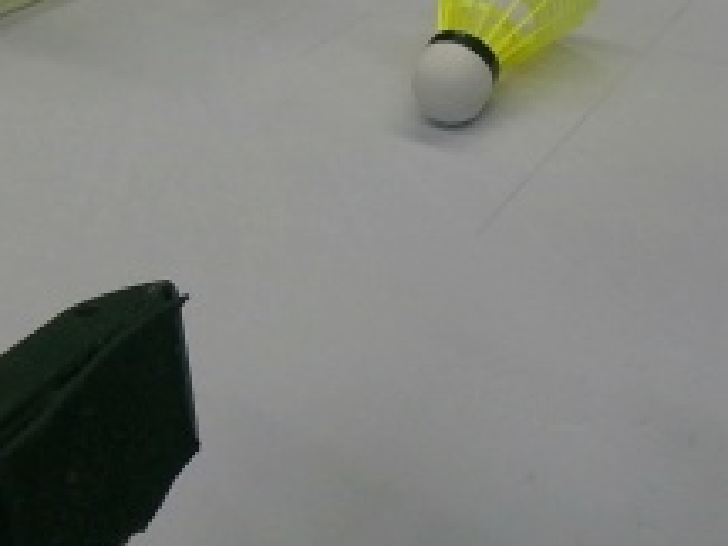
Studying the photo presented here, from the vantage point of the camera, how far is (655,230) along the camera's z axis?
7.82 inches

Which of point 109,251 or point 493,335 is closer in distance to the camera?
point 493,335

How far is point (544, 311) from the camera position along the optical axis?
181mm

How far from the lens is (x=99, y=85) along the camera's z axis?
30.0 centimetres

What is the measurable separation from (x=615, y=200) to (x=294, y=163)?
0.10 meters

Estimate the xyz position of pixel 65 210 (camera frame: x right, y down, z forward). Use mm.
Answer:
(-88, -19, 240)

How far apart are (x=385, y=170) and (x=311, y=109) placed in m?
0.05

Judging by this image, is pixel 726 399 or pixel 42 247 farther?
pixel 42 247

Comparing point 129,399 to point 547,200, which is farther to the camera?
point 547,200

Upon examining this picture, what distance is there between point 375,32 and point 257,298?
0.528 feet

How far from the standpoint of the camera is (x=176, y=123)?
272 millimetres

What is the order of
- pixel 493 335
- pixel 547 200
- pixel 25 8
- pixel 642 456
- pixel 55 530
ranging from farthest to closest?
pixel 25 8 > pixel 547 200 > pixel 493 335 > pixel 642 456 > pixel 55 530

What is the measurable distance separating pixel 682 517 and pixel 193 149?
0.19 meters

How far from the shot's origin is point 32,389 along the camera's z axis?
2.66 inches

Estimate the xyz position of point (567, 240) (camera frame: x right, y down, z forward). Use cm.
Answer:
(5.7, -0.9, 20.0)

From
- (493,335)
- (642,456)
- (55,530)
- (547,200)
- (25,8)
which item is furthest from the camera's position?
(25,8)

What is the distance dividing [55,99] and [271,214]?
120 mm

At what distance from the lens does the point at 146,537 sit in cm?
15.1

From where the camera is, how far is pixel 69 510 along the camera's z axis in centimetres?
6.9

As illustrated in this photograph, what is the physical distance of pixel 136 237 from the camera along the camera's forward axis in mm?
225

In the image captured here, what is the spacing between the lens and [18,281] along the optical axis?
217mm

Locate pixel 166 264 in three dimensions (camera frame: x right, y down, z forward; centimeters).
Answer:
(-5.3, -0.2, 21.4)
